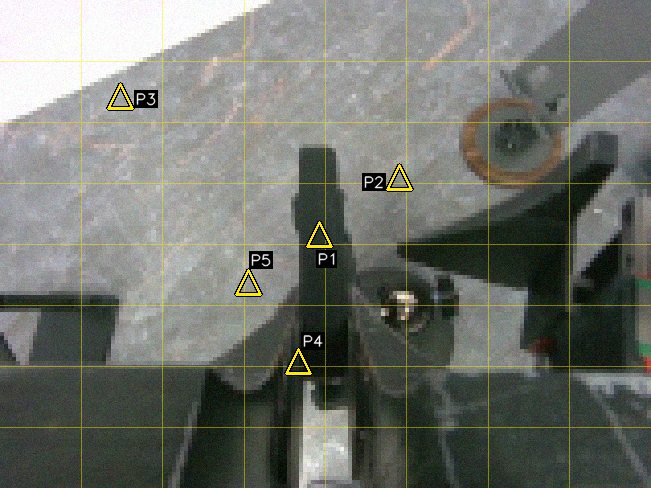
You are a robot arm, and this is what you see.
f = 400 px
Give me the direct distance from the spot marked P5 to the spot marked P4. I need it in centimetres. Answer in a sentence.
The direct distance between the spot marked P5 and the spot marked P4 works out to 28.1 centimetres.
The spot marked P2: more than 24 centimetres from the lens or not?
yes
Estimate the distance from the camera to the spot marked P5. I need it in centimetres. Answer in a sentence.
The depth at the spot marked P5 is 36.7 centimetres.
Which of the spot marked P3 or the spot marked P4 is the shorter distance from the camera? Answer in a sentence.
Of the spot marked P4 and the spot marked P3, the one nearer the lens is the spot marked P4.
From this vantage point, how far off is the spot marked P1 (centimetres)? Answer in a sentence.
The estimated depth of the spot marked P1 from the camera is 11.3 centimetres.
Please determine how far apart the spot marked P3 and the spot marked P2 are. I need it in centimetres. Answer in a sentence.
The 3D distance between the spot marked P3 and the spot marked P2 comes to 31.8 centimetres.
